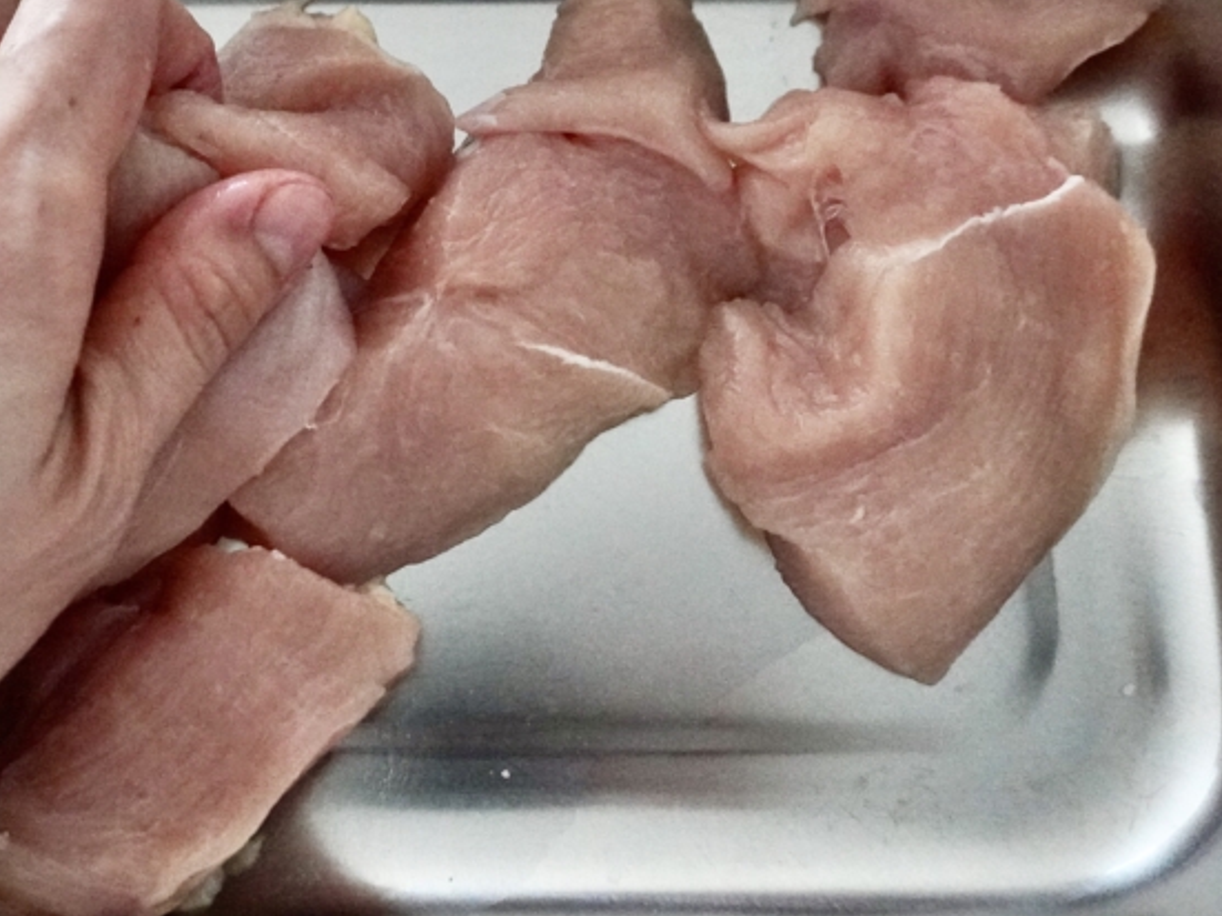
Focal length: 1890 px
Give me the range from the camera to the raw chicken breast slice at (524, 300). About 32.4 cm.
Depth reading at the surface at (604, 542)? About 34.7 cm.
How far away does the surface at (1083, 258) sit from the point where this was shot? About 32.2 cm.
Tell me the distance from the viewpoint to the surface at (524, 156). About 33.4 cm.
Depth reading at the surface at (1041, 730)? About 33.8 cm.
